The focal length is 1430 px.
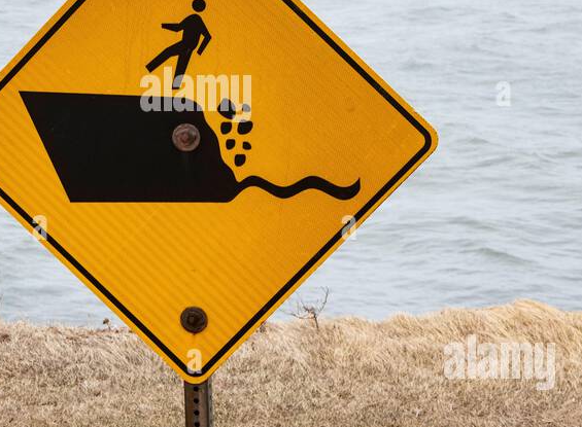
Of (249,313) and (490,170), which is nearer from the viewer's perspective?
(249,313)

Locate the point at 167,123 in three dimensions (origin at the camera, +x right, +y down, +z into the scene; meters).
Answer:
(-0.38, -0.28, 4.40)

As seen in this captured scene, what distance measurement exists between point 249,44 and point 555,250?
3019cm

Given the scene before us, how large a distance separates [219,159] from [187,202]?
165mm

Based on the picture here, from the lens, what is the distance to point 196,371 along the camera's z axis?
4426 millimetres

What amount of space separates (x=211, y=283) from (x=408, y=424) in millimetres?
5901

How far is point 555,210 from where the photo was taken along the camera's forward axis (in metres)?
37.1

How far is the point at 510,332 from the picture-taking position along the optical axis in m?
12.3

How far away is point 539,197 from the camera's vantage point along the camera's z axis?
38.2 meters

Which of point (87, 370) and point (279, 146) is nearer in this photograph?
point (279, 146)

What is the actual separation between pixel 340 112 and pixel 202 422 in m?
1.07

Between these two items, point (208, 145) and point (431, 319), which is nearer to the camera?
point (208, 145)

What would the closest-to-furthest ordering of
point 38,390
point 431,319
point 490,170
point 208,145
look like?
point 208,145 → point 38,390 → point 431,319 → point 490,170

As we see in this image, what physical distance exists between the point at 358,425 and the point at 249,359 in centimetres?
137

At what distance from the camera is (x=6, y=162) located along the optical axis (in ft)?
14.6

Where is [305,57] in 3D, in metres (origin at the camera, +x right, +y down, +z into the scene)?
(0.05, -0.49, 4.43)

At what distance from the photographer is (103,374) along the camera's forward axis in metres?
10.9

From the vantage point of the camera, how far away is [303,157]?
4423 mm

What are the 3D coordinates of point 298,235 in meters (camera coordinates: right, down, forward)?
(0.02, 0.07, 4.45)

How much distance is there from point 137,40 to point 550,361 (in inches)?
302

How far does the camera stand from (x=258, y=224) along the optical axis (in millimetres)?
4432

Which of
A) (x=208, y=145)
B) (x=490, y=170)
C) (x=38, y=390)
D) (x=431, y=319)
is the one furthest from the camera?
(x=490, y=170)

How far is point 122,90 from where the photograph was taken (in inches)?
174
